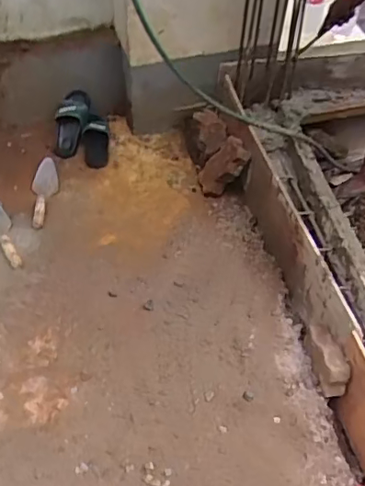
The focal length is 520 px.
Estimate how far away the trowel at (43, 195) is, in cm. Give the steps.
Opposite edges: (43, 158), (43, 226)
Real span: about 23.6 cm
Span in pixels = 226 - 158 = 68 px
Distance from the camera = focal length * real span / span in pixels = 520 * 23.6 / 68 = 180.5 cm
